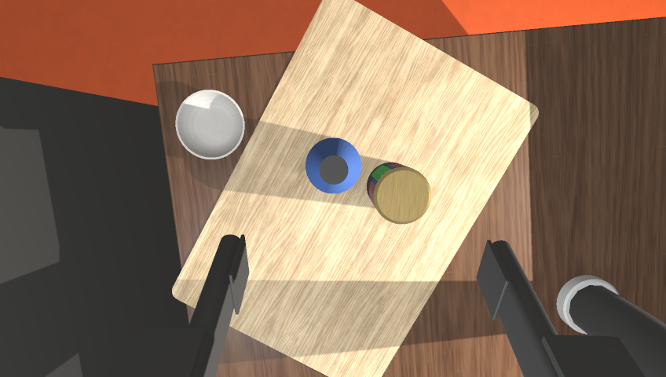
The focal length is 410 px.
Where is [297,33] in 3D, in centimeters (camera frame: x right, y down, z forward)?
(-12.4, -54.0, 141.4)

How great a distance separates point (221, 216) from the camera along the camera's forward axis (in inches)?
24.74

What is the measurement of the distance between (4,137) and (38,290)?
255 millimetres

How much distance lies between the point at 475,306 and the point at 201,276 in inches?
17.27

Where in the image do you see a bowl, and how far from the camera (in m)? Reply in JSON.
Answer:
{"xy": [210, 124], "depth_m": 0.609}

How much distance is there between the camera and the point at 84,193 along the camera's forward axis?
0.826m

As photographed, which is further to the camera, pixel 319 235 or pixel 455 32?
pixel 455 32

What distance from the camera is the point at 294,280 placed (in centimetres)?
64.1

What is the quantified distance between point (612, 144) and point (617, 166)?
35 mm

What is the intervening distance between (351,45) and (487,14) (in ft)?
3.397

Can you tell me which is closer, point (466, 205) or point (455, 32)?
point (466, 205)

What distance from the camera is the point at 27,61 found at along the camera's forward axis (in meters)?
1.422

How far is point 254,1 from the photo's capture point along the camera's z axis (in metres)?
1.401

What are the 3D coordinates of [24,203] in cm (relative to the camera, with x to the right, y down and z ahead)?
(-50.6, 2.4, 66.6)

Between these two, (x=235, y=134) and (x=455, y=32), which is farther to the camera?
(x=455, y=32)

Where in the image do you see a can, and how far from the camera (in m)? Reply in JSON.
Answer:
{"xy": [399, 192], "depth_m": 0.514}

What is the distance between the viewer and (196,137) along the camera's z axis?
0.609m

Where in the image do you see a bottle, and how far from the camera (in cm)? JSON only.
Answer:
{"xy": [333, 166], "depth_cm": 41.6}

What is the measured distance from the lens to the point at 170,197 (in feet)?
4.100

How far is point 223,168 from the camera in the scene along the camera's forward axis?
621 mm
